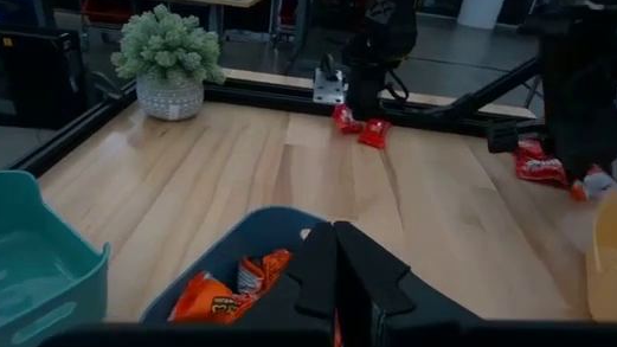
Pixel (x=166, y=246) lies at roughly 33 cm from the camera.
Pixel (x=589, y=100) has a depth from the camera of 38 cm.
Seen from the camera, pixel (x=540, y=177) lies at a depth of 53 cm.
Comparing how far pixel (x=503, y=225) and pixel (x=598, y=268) are from the camera, the farther is pixel (x=503, y=225).
As far as I can tell, pixel (x=467, y=127) is 63 cm from the camera.
